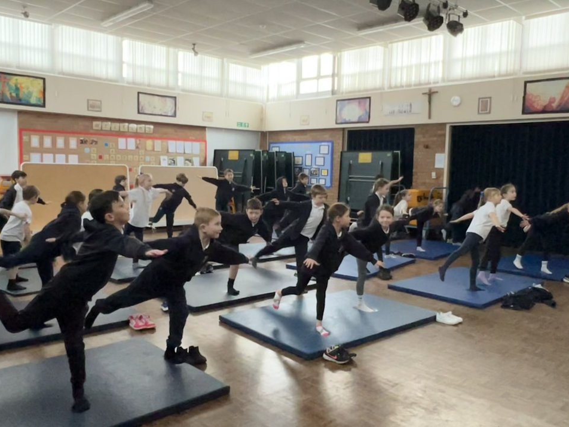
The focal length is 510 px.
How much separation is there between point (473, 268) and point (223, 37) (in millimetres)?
8121

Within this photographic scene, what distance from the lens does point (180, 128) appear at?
13668mm

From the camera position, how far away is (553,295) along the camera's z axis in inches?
284

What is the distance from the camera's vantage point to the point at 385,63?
12.6 metres

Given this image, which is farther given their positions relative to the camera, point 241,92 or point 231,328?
point 241,92

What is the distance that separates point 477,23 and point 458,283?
6252mm

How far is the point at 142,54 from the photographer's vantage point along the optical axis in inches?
506

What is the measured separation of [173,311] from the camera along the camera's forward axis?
4.11m

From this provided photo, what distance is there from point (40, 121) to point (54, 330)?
7.93m

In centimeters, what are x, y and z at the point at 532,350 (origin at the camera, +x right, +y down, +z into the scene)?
(239, 132, 499)

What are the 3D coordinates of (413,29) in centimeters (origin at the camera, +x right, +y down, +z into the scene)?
(283, -404, 1131)

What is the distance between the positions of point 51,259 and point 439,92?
30.3 feet

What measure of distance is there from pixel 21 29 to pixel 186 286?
7896 mm

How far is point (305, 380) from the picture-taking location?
410 centimetres

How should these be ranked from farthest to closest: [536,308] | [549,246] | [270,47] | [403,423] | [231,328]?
[270,47] → [549,246] → [536,308] → [231,328] → [403,423]

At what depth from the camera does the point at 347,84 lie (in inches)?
529

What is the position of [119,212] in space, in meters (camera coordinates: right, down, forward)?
(-1.13, -0.01, 3.46)

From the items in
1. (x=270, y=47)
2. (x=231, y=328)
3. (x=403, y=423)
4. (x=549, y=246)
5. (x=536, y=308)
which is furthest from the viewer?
(x=270, y=47)

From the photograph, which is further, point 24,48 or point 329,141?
point 329,141

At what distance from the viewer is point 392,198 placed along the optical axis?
1241cm

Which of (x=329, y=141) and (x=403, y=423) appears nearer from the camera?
(x=403, y=423)

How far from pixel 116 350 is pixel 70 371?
969 millimetres

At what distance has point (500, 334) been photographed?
17.9ft
